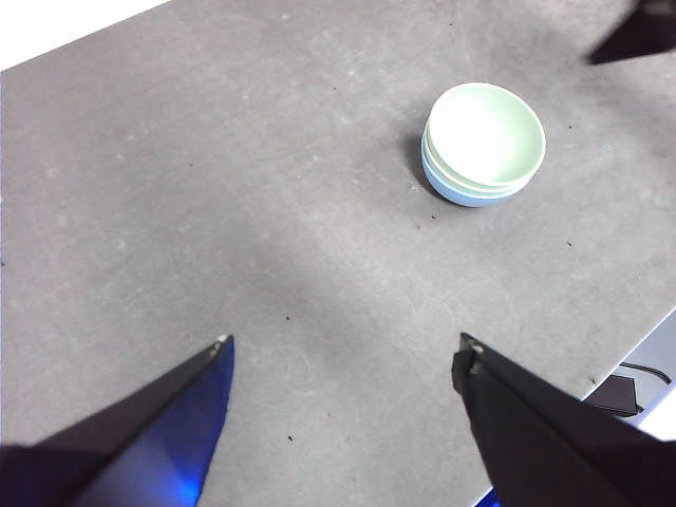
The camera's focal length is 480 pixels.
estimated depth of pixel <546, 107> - 69.2 cm
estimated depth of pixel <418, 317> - 53.5 cm
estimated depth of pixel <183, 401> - 9.7 cm
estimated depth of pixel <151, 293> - 53.3 cm
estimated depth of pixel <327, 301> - 53.7 cm
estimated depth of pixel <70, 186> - 59.0 cm
